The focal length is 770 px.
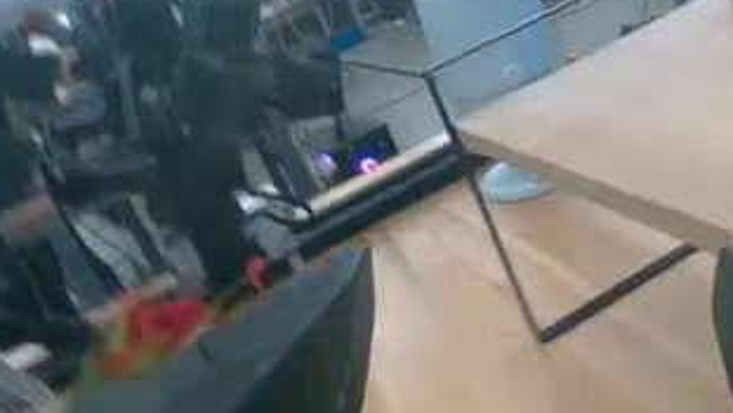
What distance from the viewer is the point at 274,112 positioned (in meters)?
0.62

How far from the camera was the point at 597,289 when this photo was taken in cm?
47.7

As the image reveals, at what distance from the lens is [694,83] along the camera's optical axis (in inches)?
11.61

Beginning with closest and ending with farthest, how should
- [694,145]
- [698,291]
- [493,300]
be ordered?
[694,145]
[698,291]
[493,300]

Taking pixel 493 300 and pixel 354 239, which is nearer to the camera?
pixel 493 300

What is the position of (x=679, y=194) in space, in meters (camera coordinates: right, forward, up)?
(0.094, 0.216, 0.003)

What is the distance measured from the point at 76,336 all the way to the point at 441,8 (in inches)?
17.23

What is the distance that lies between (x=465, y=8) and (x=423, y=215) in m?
0.21

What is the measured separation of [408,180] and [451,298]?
0.26 meters

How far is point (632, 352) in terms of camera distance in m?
0.40

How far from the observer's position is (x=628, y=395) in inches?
14.81

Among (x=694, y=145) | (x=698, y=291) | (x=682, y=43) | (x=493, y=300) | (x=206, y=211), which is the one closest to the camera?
(x=694, y=145)

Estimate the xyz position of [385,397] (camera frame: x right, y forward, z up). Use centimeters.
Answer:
(1.4, 47.9, -11.8)

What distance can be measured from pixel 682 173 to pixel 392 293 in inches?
15.71

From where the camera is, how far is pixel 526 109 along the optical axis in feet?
1.23

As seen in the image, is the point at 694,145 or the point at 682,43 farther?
the point at 682,43

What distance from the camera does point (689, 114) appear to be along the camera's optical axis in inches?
10.56

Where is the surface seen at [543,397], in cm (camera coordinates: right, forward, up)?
(9.7, 40.6, -10.3)

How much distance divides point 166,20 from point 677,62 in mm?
424

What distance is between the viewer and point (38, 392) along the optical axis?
635mm

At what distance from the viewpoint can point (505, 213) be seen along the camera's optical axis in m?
0.65

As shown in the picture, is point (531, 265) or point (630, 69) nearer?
point (630, 69)

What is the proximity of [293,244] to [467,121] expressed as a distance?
1.233ft
